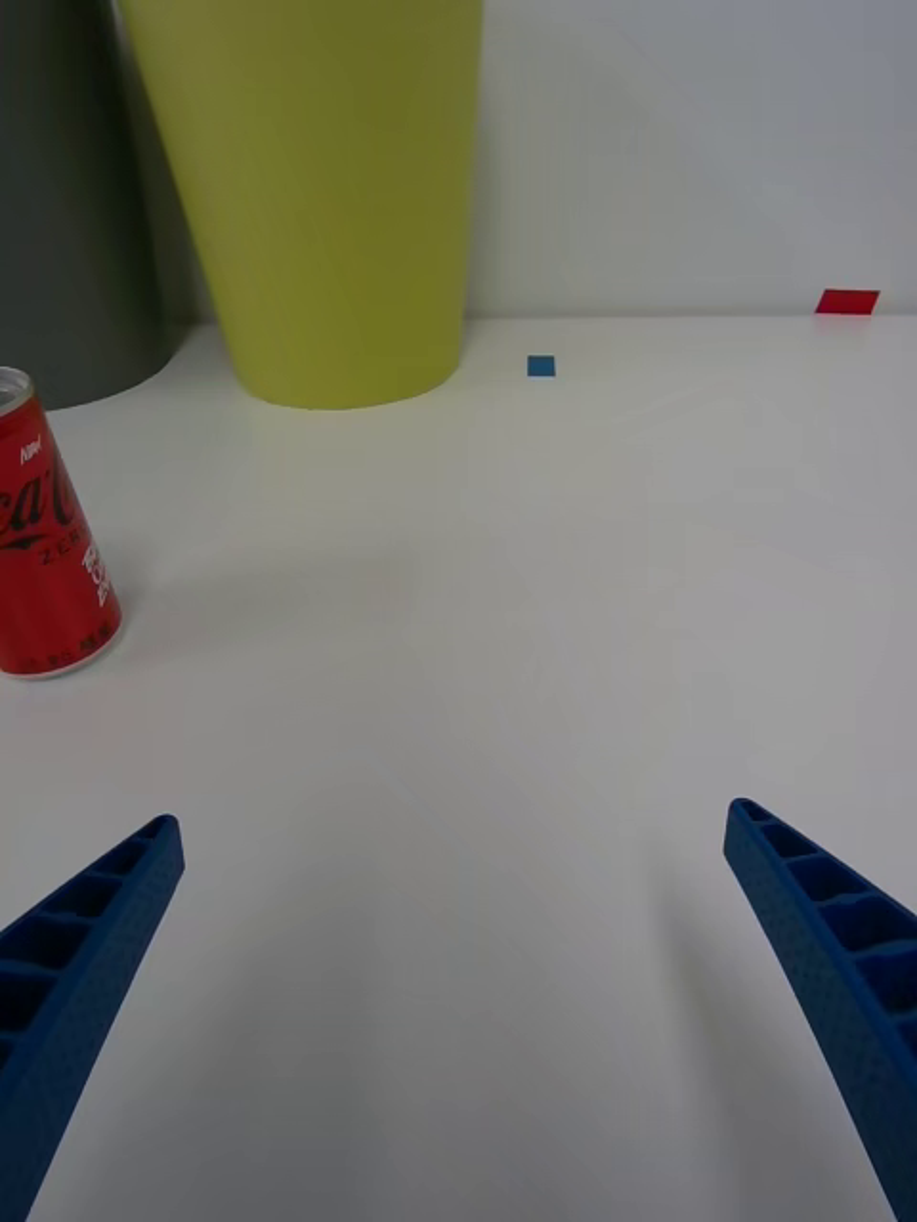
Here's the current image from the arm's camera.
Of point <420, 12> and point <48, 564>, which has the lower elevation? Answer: Point <48, 564>.
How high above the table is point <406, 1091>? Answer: 0.0 centimetres.
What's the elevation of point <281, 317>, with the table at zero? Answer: 5.8 centimetres.
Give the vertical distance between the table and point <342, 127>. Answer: 15.2 centimetres.
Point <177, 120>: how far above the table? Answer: 15.5 centimetres.
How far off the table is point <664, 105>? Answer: 14.2 centimetres.
